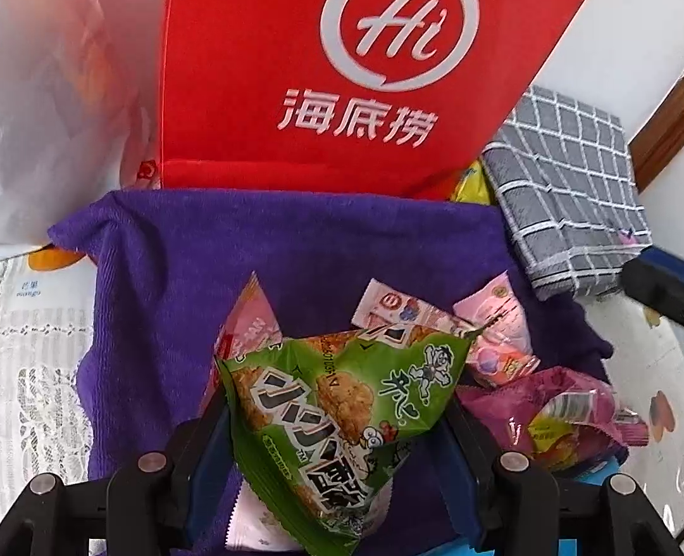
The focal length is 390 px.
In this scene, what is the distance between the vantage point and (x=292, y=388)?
0.101m

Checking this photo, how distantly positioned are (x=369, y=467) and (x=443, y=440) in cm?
2.0

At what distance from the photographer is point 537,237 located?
0.899 ft

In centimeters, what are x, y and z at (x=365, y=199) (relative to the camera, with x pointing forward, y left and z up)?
(25.5, -1.6, 5.2)

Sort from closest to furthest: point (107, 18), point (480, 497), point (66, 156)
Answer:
point (480, 497)
point (66, 156)
point (107, 18)

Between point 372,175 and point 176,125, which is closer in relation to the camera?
point 176,125

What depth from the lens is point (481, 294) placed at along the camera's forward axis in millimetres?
260

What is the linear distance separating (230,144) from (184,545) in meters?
0.198

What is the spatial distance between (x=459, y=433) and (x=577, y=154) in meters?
0.433

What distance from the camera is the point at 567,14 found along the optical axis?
167 mm

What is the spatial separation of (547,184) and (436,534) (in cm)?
30.4

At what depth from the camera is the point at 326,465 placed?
0.299 ft

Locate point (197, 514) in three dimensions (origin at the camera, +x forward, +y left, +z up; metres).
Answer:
(0.065, 0.029, -0.049)

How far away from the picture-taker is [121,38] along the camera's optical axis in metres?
0.209

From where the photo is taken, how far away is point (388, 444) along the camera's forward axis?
89mm

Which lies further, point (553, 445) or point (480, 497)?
point (553, 445)

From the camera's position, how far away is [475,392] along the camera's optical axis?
0.227m
